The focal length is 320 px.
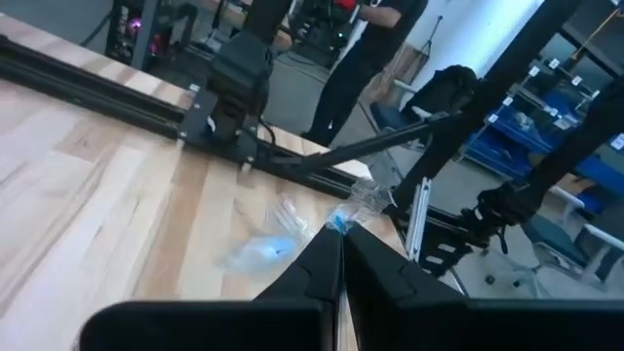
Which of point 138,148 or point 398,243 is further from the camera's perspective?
point 398,243

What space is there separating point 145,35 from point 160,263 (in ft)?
5.183

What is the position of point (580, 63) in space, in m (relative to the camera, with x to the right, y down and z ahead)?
(2.853, -1.227, 3.349)

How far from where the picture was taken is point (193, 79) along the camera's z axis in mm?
2135

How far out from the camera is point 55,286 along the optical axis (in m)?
0.259

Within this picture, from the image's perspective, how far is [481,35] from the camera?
3.183 metres

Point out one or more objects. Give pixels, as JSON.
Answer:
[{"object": "person", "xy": [366, 49]}]

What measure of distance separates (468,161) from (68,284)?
359.9cm

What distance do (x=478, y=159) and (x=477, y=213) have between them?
296.7 cm

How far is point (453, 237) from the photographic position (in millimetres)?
667

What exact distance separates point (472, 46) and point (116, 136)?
11.939 feet

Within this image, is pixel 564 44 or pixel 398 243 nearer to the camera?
pixel 398 243

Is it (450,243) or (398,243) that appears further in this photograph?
(450,243)

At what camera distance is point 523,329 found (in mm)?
36

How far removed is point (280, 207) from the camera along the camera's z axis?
0.482m

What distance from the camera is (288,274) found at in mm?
68

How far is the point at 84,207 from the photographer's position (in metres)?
0.328

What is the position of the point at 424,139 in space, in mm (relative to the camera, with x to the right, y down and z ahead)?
(193, -67, 552)
